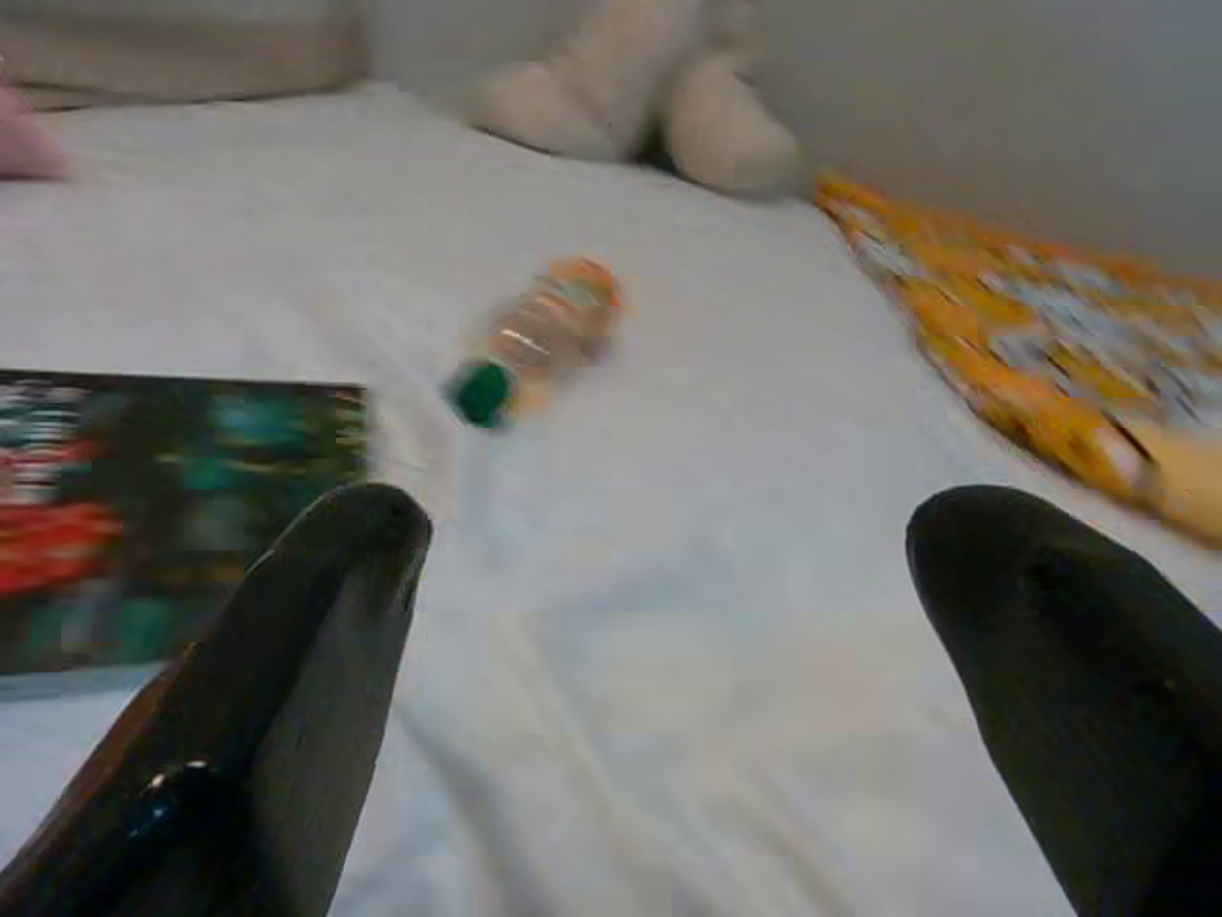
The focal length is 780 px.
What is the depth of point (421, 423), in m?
0.38
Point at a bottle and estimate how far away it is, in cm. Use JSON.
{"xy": [566, 316], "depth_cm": 46.8}
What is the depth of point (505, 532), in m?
0.32
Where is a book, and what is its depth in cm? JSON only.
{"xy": [146, 486], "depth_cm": 28.4}
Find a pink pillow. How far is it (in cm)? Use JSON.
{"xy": [31, 153], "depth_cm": 54.2}
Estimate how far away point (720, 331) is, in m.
0.61
